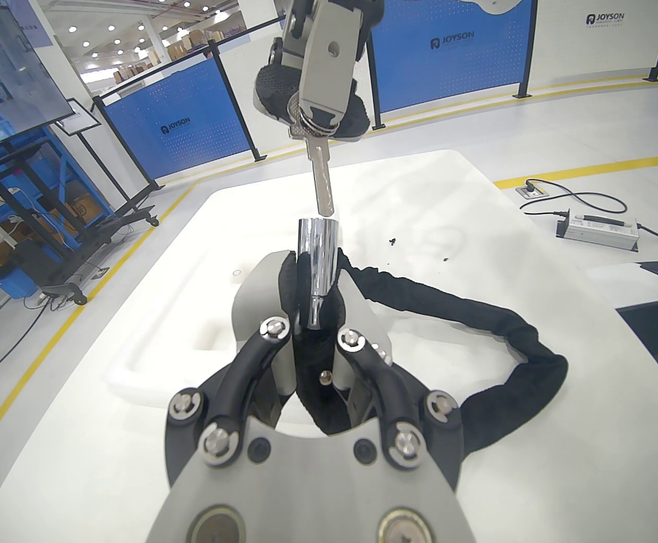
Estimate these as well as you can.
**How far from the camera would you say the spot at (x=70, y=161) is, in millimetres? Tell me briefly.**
In this image, the depth of the spot at (x=70, y=161) is roughly 2126 mm.

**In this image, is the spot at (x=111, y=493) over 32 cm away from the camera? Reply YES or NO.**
NO

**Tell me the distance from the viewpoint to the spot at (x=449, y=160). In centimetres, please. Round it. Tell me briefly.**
Seen from the camera, the spot at (x=449, y=160) lies at a depth of 51 cm.

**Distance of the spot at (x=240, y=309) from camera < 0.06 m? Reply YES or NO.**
NO

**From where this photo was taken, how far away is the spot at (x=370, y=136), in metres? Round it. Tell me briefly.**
The spot at (x=370, y=136) sits 2.67 m from the camera.

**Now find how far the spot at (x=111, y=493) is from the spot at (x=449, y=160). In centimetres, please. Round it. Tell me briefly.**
As the crow flies, the spot at (x=449, y=160) to the spot at (x=111, y=493) is 68 cm.

